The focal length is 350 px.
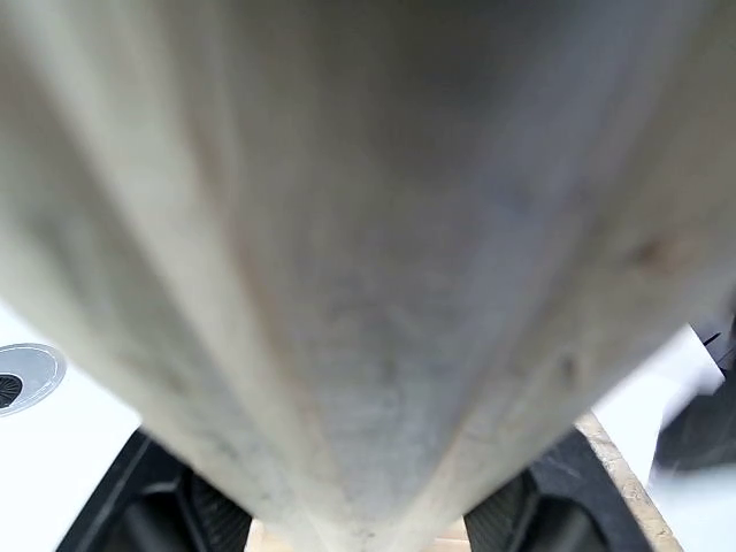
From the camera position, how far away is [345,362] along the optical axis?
54mm

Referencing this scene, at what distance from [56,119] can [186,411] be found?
57mm

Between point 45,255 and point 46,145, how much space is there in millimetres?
21

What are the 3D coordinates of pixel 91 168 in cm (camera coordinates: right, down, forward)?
(-4.7, -2.2, 5.9)

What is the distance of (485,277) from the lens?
2.15 inches

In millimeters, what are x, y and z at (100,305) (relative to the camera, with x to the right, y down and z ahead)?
(-48, 1, 63)

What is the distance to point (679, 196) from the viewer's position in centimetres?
6.0

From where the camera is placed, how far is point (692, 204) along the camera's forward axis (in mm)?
61

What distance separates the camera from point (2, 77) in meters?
0.065

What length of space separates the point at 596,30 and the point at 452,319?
0.069m

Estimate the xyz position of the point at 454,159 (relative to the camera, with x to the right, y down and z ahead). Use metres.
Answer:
(0.018, -0.029, 0.071)

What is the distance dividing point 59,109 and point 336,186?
5.0 centimetres

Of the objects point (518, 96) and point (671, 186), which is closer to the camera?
point (671, 186)

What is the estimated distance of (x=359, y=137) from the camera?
0.246ft

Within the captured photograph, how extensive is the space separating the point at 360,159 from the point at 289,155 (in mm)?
15

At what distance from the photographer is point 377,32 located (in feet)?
0.256

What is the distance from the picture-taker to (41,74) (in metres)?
0.062

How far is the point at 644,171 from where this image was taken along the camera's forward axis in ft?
0.202

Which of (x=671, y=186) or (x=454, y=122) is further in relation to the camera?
(x=454, y=122)

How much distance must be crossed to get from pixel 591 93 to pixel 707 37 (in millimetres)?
22

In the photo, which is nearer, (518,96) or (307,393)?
(307,393)
